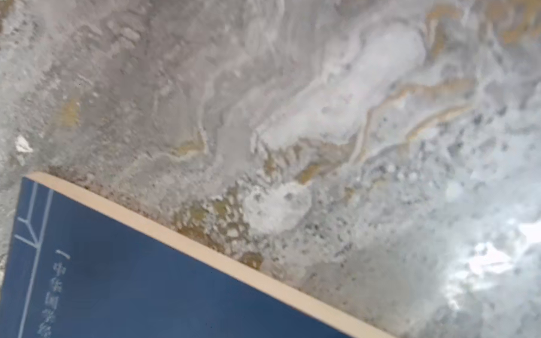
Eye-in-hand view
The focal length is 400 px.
What's the distance to the surface at (492, 14) from the camera position, in cm? Answer in a sentence. I'd say 10.1 centimeters.
what depth is the surface at (130, 160) at
Measure in cm. Answer in a sentence. Its depth is about 11.4 centimeters.
Compute the norm of the vector from the surface at (149, 49) to the surface at (474, 253). Measure in cm. Answer in a sentence. I get 9.3 centimeters.
How far into the scene is the surface at (320, 67), counting from the camera, in cm? Tell me briefly. Approximately 10.5 centimeters.
Looking at this photo, what's the depth of the surface at (149, 49), in cm? Tell me briefly. 10.9 centimeters or so.
